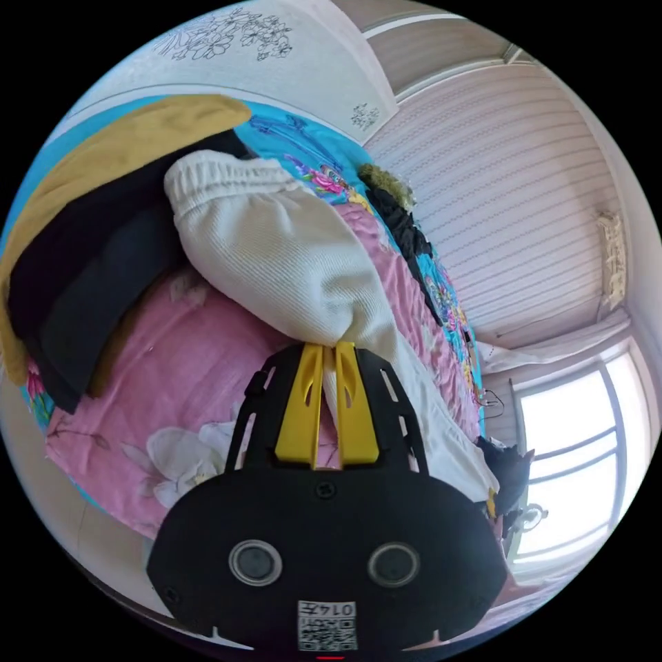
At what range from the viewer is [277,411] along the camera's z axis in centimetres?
7.4

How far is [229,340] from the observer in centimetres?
21.0

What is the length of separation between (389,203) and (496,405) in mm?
2838

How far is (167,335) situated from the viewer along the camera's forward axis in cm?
16.5

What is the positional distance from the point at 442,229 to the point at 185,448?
2.509 m

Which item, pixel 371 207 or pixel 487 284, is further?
pixel 487 284

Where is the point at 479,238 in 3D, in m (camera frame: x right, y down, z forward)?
(1.627, -1.113, 1.637)

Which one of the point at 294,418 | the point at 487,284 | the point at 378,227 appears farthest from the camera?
the point at 487,284

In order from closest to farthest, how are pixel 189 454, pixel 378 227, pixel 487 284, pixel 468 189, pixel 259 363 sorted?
pixel 189 454 → pixel 259 363 → pixel 378 227 → pixel 468 189 → pixel 487 284

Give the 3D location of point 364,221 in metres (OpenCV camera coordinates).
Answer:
(0.110, -0.423, 0.625)

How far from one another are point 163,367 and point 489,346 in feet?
10.084

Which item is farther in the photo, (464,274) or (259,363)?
(464,274)

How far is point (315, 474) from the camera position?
0.165 ft

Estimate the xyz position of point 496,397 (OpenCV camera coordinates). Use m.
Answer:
(2.322, 0.838, 2.117)

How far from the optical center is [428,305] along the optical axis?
913 millimetres

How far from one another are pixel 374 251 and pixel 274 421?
652mm

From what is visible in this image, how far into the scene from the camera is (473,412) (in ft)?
3.999

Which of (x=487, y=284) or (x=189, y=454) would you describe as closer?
(x=189, y=454)

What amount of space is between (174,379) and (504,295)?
2.956m

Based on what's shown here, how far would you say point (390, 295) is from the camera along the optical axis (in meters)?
0.560

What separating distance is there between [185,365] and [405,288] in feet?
2.308

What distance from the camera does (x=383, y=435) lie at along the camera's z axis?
6.7cm

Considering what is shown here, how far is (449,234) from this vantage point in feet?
5.816
